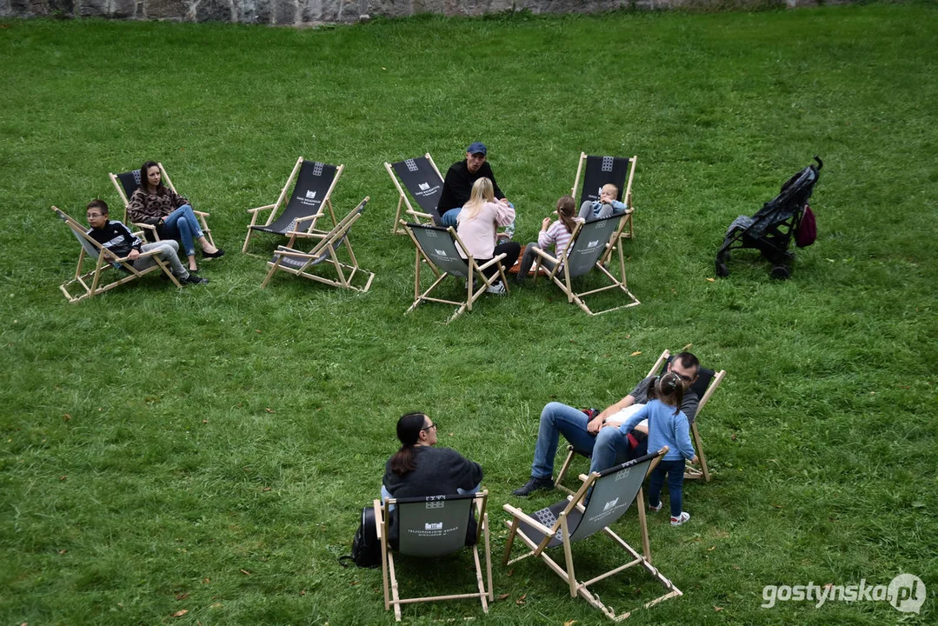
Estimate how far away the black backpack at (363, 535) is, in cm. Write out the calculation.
Edge pixels: (364, 507), (364, 568)
Physical size ≈ 35.9 cm
Apparent size = 568 - 507 = 61 px
Focal length ≈ 860 px
Depth = focal length · physical size / apparent size = 860 · 35.9 / 61 = 506.1 cm
